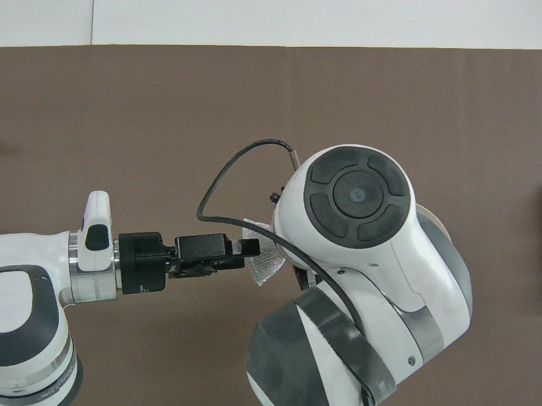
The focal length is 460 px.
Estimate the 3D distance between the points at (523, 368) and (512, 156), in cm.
39.8
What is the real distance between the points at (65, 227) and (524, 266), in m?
0.86
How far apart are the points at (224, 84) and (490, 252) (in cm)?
59.6
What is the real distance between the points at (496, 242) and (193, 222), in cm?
56.9
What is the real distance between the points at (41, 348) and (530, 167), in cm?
86.6
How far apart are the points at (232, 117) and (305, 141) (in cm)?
14.8
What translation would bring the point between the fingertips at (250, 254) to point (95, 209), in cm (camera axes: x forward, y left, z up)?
-11.3, 16.0, 5.2
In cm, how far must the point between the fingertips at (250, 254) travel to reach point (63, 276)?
22.5
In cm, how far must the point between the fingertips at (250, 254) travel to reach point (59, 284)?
22.9
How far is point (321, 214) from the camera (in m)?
0.29
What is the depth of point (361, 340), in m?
0.31
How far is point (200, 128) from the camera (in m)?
0.88
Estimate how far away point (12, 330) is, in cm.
42.7
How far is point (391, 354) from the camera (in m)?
0.32
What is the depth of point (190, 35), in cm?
90.7
